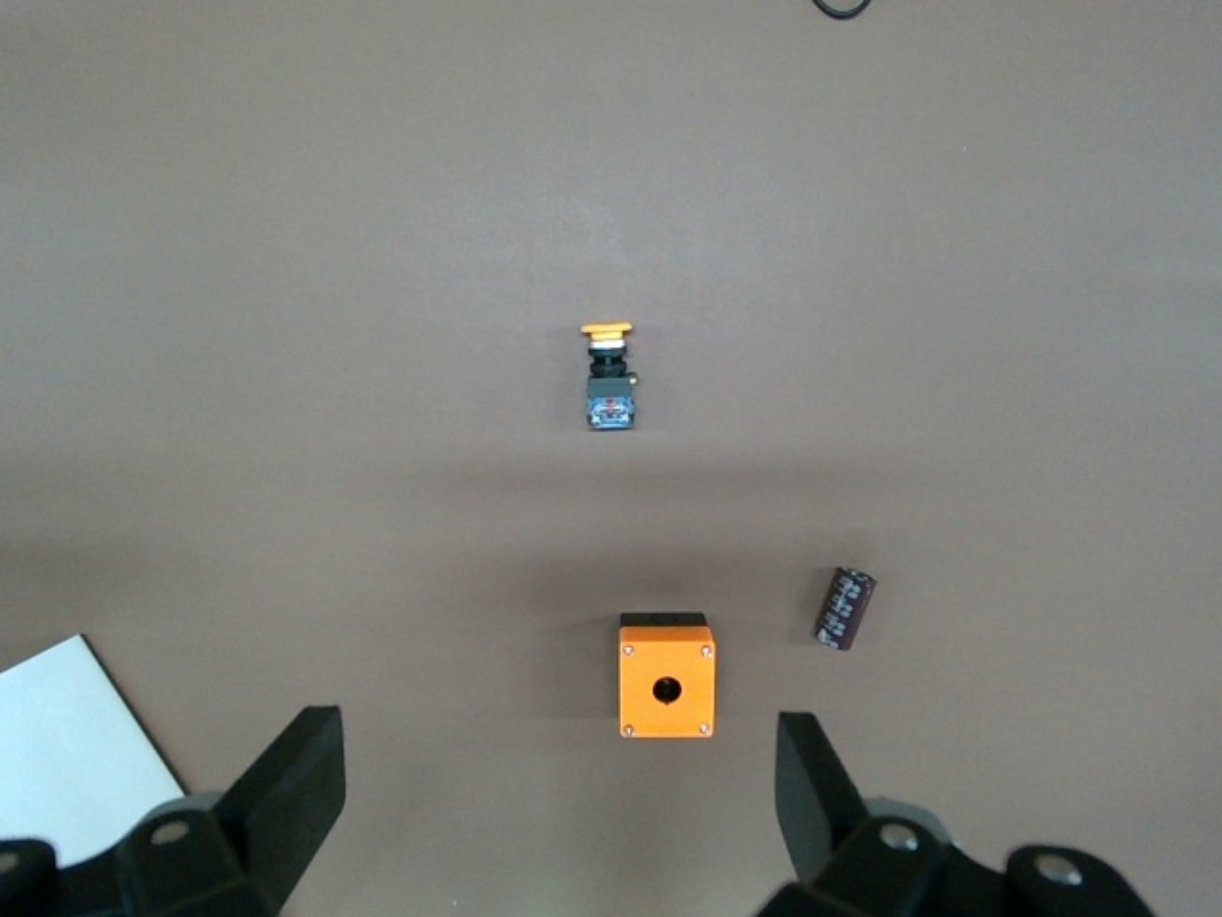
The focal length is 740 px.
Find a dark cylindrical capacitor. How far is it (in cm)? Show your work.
Location: (850, 591)
Edges: (830, 644), (857, 571)
Span in pixels = √((857 − 830)² + (644 − 571)²) = 78 px
Physical span ≈ 6.3 cm
Distance from the camera = focal length × physical span / span in pixels = 740 × 6.3 / 78 = 59.8 cm
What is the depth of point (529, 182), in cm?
56.0
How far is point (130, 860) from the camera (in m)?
0.100
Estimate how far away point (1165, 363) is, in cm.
58.1
